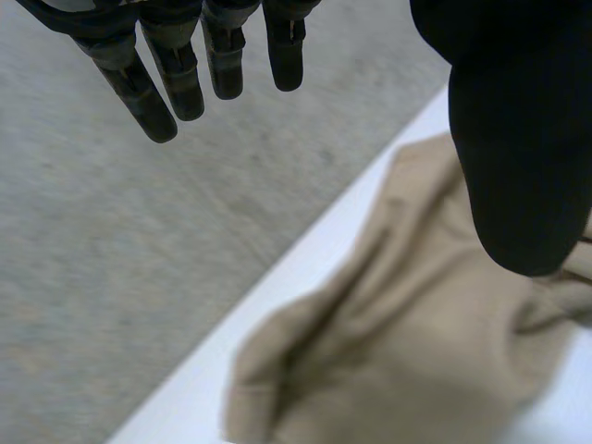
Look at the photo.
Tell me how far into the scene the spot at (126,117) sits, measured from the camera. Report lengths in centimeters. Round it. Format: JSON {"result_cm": 50}
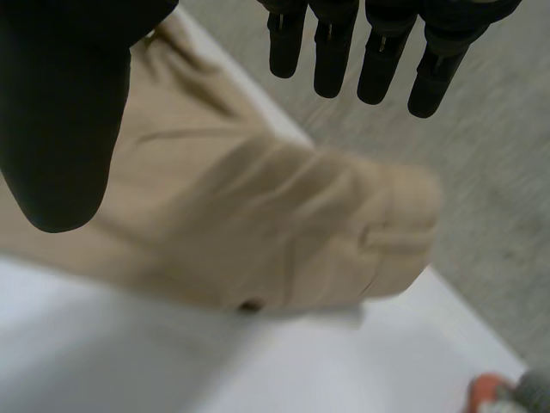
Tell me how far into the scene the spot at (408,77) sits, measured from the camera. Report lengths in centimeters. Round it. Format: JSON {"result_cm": 58}
